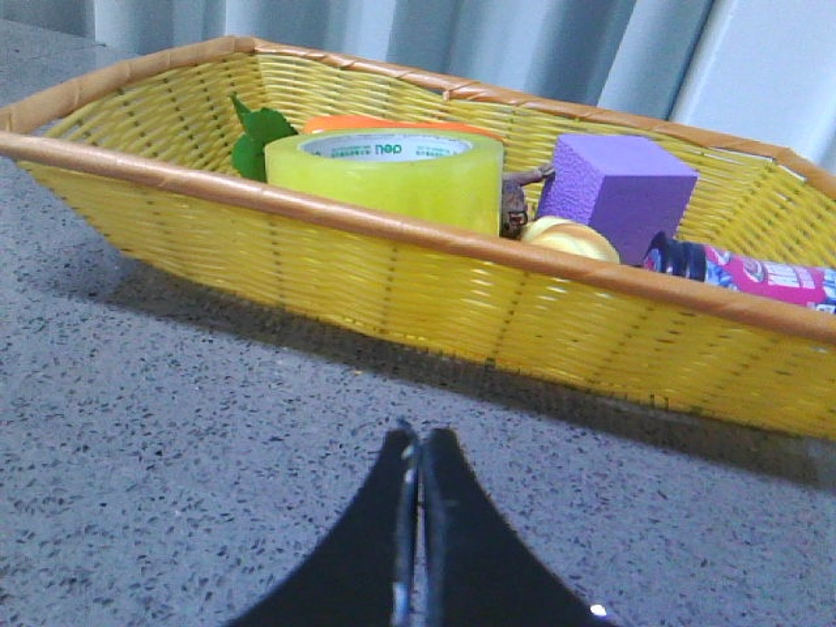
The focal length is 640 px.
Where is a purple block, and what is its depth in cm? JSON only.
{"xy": [619, 193], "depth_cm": 34.5}
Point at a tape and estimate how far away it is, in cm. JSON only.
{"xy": [385, 178], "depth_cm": 25.1}
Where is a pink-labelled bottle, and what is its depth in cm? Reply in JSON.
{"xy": [750, 274], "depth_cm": 27.3}
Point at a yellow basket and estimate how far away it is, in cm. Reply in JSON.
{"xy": [391, 295], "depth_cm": 23.9}
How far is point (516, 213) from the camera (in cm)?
34.5
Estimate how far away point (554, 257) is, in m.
0.204
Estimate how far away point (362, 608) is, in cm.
6.4
